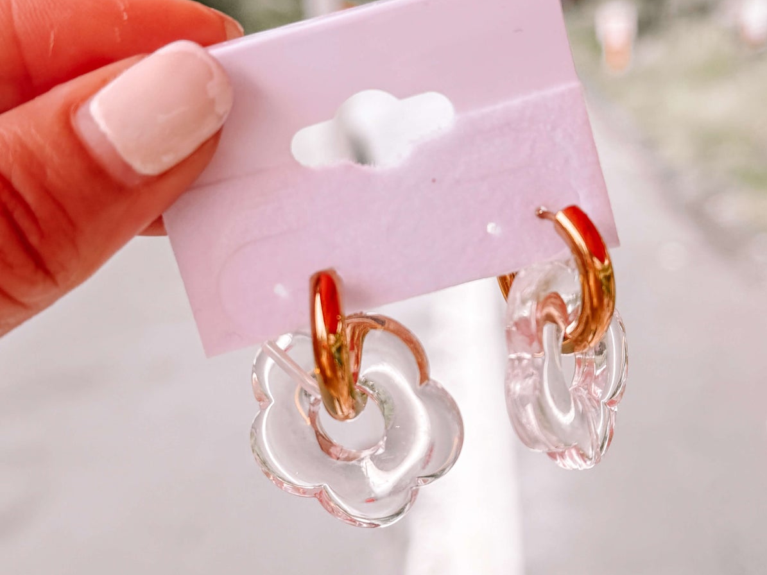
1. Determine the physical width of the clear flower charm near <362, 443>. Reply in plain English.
Just about 2.4 centimetres.
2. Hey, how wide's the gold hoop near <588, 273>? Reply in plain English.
Probably around 1.6 centimetres.
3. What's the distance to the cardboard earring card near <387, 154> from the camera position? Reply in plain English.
Close to 14.0 centimetres.
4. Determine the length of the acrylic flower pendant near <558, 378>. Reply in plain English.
Probably 2.4 centimetres.
